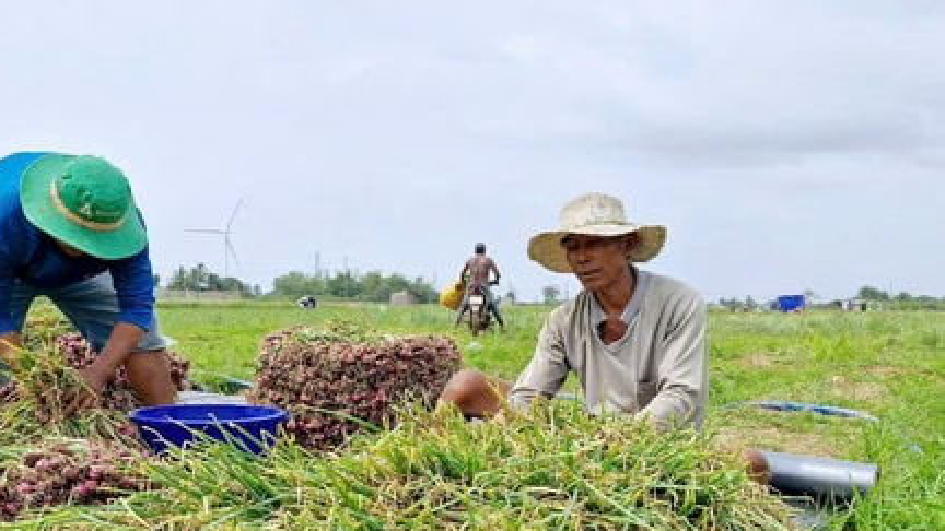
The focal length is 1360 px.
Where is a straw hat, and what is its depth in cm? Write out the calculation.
Position in the image: (593, 226)
Edges: (528, 243), (661, 226)
Size in the image = sqrt((661 - 528)**2 + (243 - 226)**2) = 134 px
Actual size ~ 36.7 cm
Distance from the camera = focal length * actual size / size in the image = 1360 * 36.7 / 134 = 372.5 cm
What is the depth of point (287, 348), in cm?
533.0
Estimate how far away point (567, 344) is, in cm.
395.7
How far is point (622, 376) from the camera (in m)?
3.860
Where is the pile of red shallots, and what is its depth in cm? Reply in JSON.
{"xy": [14, 479], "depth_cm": 354.9}
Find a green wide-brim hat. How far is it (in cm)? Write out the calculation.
Position in the image: (84, 204)
Edges: (27, 169), (147, 243)
Size in the image = sqrt((147 - 27)**2 + (243 - 169)**2) = 141 px
Actual size ~ 40.5 cm
Distance from the camera = focal length * actual size / size in the image = 1360 * 40.5 / 141 = 390.6 cm
